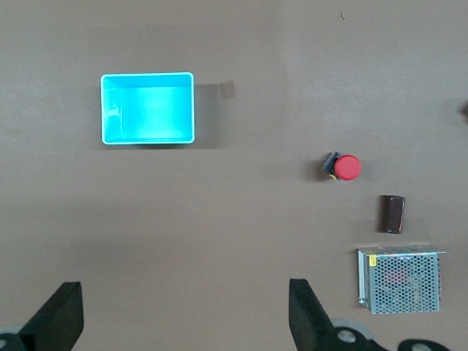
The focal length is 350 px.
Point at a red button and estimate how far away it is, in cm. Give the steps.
Position in the image: (348, 166)
Opposite edges: (334, 167), (360, 167)
Apparent size = 360 - 334 = 26 px
Real size ≈ 4.0 cm
Depth = focal length · real size / apparent size = 350 · 4.0 / 26 = 53.8 cm
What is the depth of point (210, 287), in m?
0.62
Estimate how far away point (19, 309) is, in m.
0.64
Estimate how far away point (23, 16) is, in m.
0.61
